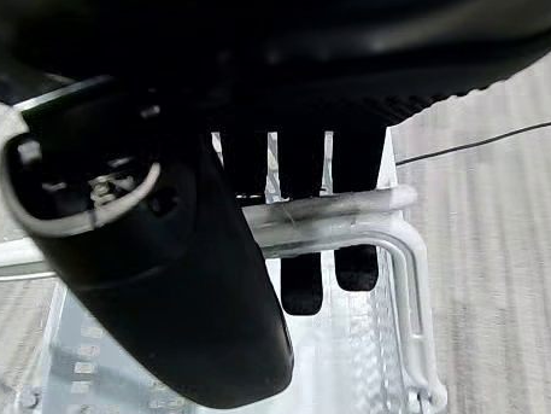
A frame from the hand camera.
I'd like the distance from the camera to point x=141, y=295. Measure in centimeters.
6
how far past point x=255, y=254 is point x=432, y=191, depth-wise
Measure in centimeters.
75
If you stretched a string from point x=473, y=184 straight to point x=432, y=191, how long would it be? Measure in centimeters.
9
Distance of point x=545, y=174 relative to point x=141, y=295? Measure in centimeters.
98
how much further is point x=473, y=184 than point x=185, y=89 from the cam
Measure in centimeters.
76
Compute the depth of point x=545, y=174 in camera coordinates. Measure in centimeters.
81
